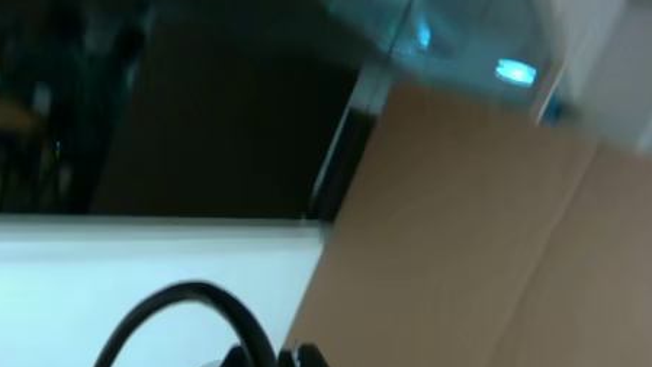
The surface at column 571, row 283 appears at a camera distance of 87 centimetres.
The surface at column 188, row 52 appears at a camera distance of 80 centimetres.
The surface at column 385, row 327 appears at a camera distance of 102 centimetres.
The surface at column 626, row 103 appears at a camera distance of 296 centimetres.
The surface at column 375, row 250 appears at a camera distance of 105 centimetres.
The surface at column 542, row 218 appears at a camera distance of 90 centimetres.
